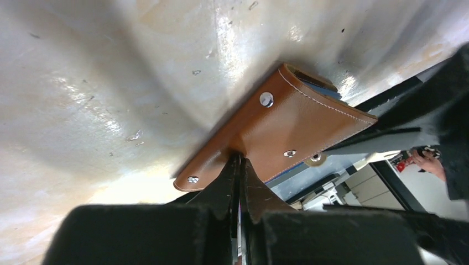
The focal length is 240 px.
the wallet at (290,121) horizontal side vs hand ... right
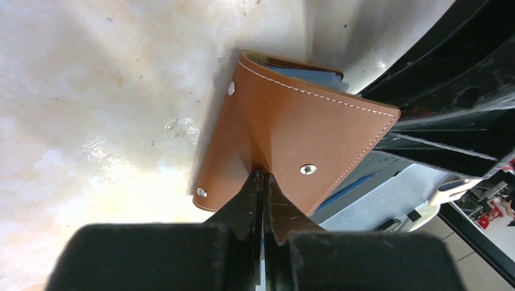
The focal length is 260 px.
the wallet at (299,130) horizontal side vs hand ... right
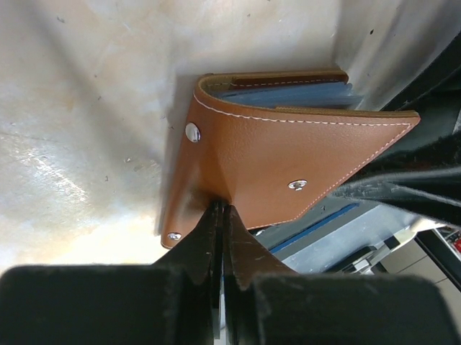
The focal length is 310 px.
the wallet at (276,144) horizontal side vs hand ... right
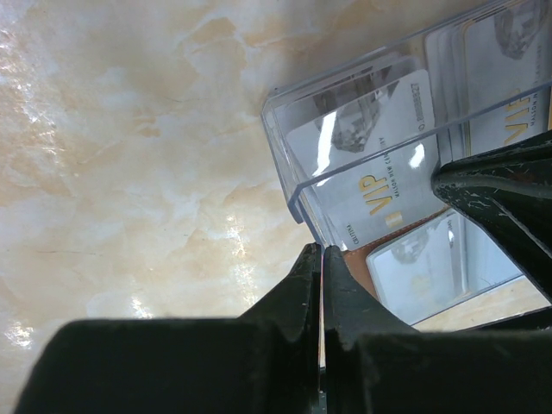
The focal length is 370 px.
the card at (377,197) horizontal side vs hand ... right
